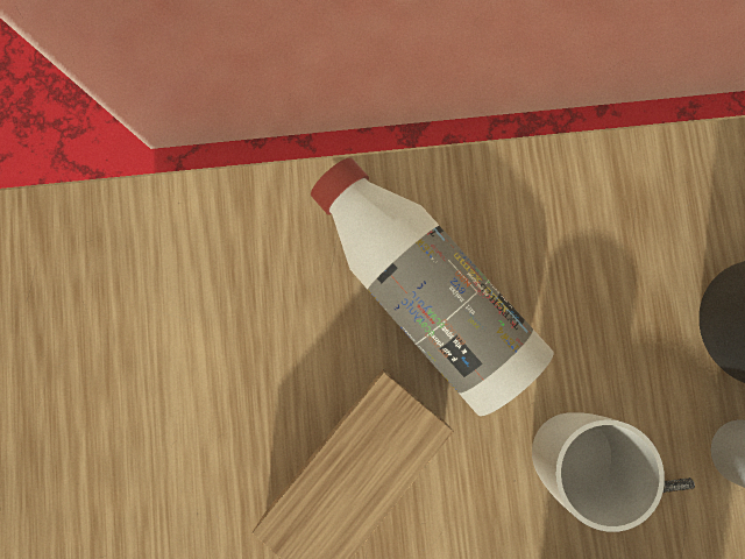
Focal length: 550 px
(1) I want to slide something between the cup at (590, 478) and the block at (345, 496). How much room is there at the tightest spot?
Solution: 0.047 m
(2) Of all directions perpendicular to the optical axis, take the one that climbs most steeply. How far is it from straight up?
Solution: 83 degrees
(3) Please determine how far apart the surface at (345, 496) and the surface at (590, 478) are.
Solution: 0.135 m
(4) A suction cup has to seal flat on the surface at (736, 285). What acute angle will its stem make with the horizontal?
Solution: 3 degrees
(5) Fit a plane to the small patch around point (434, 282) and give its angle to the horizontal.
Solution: 0 degrees
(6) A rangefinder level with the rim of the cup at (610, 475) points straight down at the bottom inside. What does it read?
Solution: 0.045 m
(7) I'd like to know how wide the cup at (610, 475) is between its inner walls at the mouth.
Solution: 0.045 m
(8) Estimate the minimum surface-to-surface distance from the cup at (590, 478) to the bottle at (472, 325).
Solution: 0.030 m
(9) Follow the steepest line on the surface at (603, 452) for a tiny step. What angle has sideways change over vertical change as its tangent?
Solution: 89 degrees
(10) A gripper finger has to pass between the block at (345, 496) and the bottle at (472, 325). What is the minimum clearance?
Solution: 0.015 m
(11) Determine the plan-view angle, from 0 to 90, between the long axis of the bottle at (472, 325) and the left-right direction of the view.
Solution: 49 degrees
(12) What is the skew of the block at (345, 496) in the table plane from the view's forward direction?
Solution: 41 degrees
